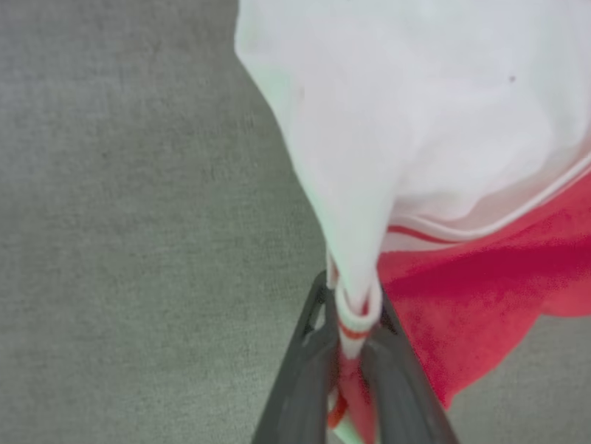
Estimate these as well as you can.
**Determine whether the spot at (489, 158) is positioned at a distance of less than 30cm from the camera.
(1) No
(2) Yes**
2

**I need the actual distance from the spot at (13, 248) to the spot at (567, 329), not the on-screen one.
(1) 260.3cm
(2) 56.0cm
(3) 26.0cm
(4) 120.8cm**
3

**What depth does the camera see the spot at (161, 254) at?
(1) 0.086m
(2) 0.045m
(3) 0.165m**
3

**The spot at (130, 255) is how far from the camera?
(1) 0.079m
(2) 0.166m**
2

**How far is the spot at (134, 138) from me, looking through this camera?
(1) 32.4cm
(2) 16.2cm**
2

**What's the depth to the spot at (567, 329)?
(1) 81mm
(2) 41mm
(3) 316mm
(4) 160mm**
4

